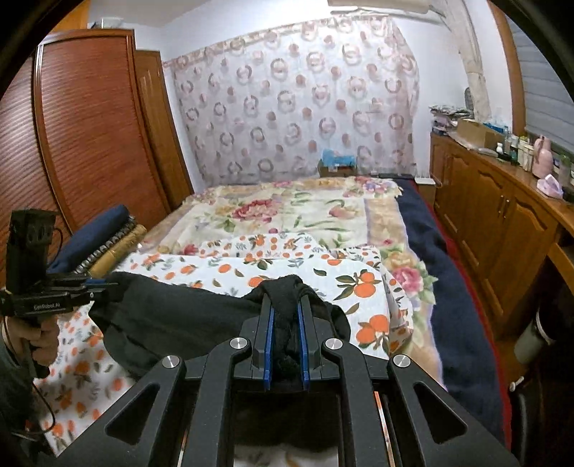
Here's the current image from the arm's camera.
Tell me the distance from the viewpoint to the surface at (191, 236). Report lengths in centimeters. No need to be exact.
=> ~104cm.
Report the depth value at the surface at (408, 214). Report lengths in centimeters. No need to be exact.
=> ~96cm.
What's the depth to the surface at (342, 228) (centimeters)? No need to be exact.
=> ~95cm.
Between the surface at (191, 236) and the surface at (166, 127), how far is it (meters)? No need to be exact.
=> ~1.43m.
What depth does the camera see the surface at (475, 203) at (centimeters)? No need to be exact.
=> ~105cm.
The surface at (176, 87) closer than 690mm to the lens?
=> No.
